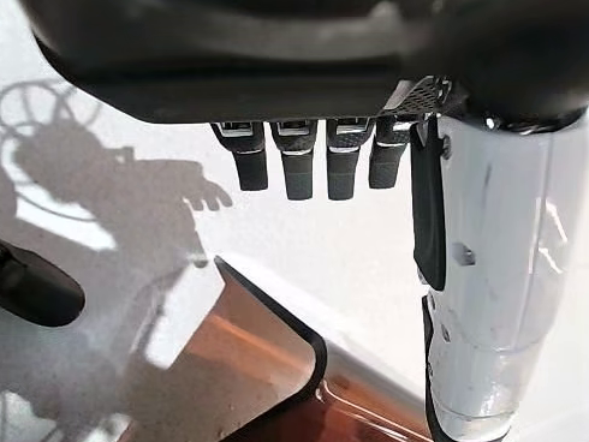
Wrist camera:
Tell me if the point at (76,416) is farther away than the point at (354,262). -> no
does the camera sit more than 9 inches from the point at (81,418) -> yes
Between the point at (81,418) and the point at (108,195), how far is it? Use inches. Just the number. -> 11.1
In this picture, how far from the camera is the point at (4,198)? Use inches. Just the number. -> 18.7
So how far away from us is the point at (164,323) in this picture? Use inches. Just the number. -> 21.6
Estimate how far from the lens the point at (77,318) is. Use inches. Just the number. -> 19.8
